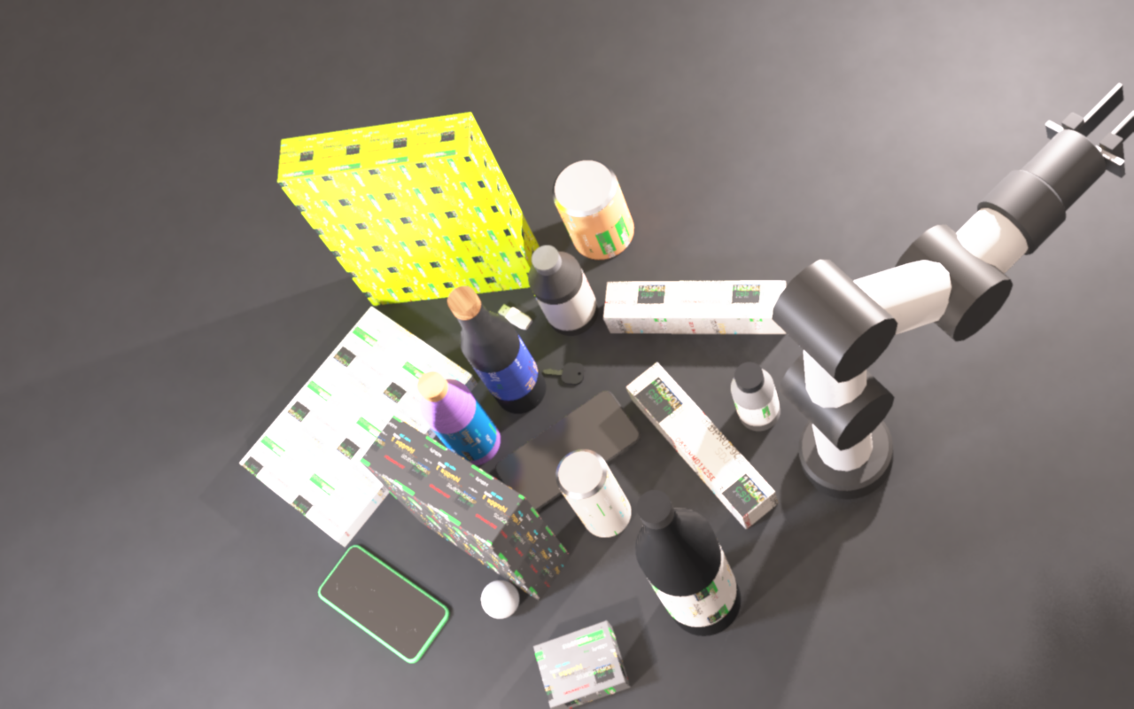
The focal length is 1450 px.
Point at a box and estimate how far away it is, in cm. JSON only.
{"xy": [411, 207], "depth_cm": 155.0}
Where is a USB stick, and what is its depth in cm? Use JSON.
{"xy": [516, 316], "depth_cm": 169.4}
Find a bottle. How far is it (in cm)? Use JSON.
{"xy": [755, 397], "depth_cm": 150.4}
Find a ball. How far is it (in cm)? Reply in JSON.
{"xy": [500, 599], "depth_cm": 152.0}
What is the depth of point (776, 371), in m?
1.597
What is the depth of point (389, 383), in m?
1.676
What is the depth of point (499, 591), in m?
1.523
